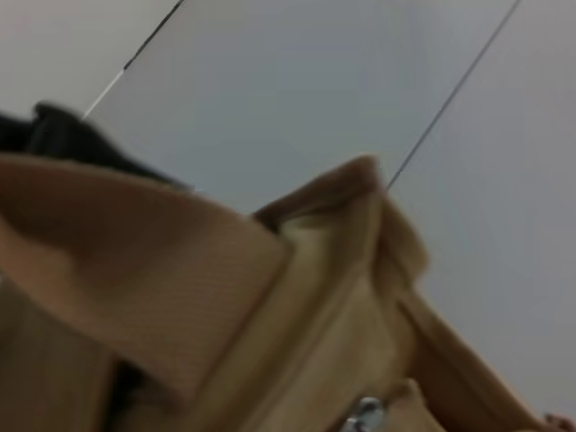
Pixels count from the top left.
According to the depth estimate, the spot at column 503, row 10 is 80.5cm from the camera.
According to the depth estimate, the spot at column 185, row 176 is 83.3cm from the camera.
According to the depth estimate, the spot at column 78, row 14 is 89.1cm from the camera.
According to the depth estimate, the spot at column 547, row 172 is 69.2cm from the camera.
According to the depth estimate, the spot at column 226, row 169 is 81.9cm from the camera.
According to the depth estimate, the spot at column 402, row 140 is 76.2cm from the camera.
